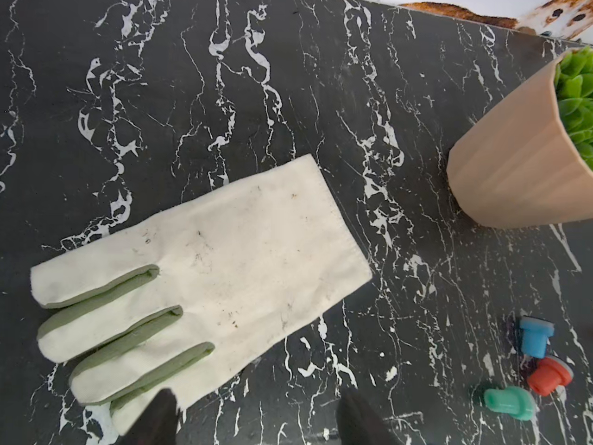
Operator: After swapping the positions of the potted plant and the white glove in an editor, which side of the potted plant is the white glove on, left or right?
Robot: right
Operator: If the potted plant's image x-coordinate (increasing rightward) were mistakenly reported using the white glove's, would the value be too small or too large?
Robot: too small
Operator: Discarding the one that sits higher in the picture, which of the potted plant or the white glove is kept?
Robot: the white glove
